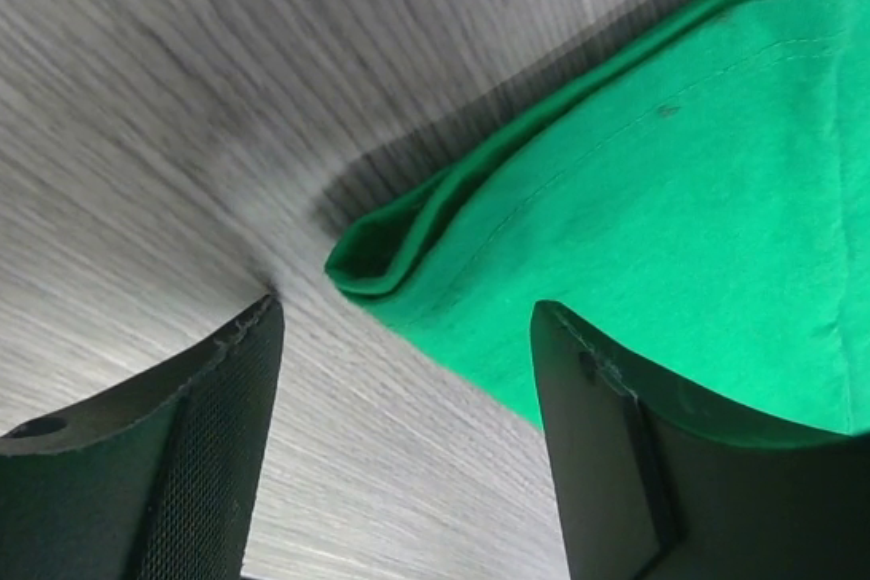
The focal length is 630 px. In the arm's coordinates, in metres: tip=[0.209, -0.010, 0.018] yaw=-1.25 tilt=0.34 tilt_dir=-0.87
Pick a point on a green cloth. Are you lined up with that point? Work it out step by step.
Green cloth: pixel (719, 195)
Spot straight below the gripper: (408, 300)
Offset right in the picture ≈ 0.092 m
Offset up in the picture ≈ 0.005 m
Picture right, in the arm's axes = (cos(yaw), sin(yaw)) = (cos(-1.25), sin(-1.25)) = (0.315, -0.949)
Picture up, in the arm's axes = (-sin(yaw), cos(yaw)) = (0.949, 0.315)
Move = offset right · picture right + offset up · picture up = 0.092 · (0.315, -0.949) + 0.005 · (0.949, 0.315) = (0.034, -0.086) m
New position = tip + move = (0.209, -0.010) + (0.034, -0.086) = (0.243, -0.096) m
Distance to move = √(0.034² + (-0.086)²) = 0.092 m
Lined up (within 0.02 m)? 0.092 ≥ 0.02, so no
